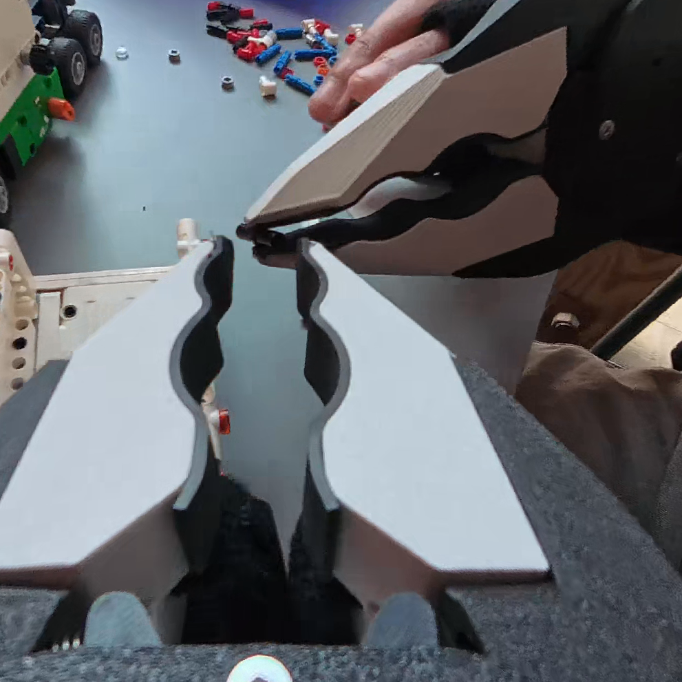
Tell me the distance from the viewpoint to the dark table @ (x=144, y=148).
(a) 21.8 inches
(b) 11.4 inches
(b)
For my depth test, please say which of the spot at pixel (x=616, y=25) and the white panel assembly @ (x=37, y=320) is the farther object.
(a) the white panel assembly @ (x=37, y=320)
(b) the spot at pixel (x=616, y=25)
(a)
Range to the spot at pixel (x=138, y=526)?
(a) 2.6 inches
(b) 4.7 inches
(c) 1.4 inches
(a)
Taking 20 inches as the threshold, is the spot at pixel (x=187, y=173) beyond it from the camera?
(a) No
(b) Yes
(a)
What's the camera's distance to the spot at pixel (x=261, y=474)?
(a) 8.2 inches
(b) 5.5 inches
(c) 3.7 inches
(d) 12.1 inches
(a)
distance camera the spot at pixel (x=566, y=98)
(a) 6.8 inches
(b) 3.6 inches
(a)
How far do you reckon the white panel assembly @ (x=37, y=320) is from the dark table @ (x=144, y=148)?
(a) 2.6 inches
(b) 0.6 inches
(c) 1.2 inches
(d) 5.2 inches
(d)
Depth estimate for the spot at pixel (x=349, y=300), please.
(a) 2.7 inches
(b) 4.4 inches
(b)
